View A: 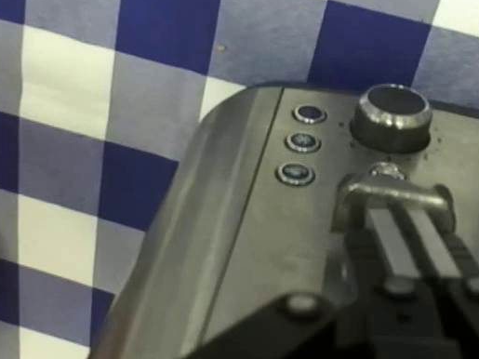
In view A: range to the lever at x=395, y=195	182 mm.
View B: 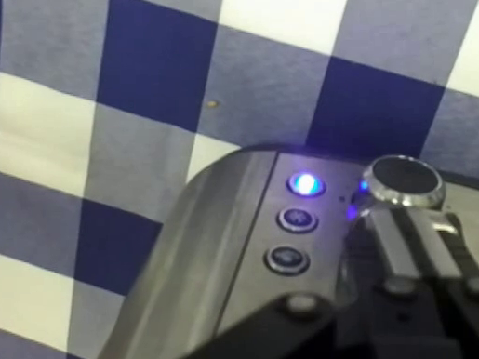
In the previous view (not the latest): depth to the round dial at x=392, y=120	217 mm.
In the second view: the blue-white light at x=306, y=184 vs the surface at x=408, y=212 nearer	The surface at x=408, y=212.
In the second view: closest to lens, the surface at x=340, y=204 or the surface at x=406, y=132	The surface at x=340, y=204.
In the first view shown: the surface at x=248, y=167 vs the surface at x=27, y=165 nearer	The surface at x=248, y=167.
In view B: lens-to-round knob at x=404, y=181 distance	194 mm.
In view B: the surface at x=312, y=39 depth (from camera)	233 mm.
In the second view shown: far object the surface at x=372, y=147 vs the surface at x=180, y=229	The surface at x=372, y=147.
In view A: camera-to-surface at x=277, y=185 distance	206 mm.
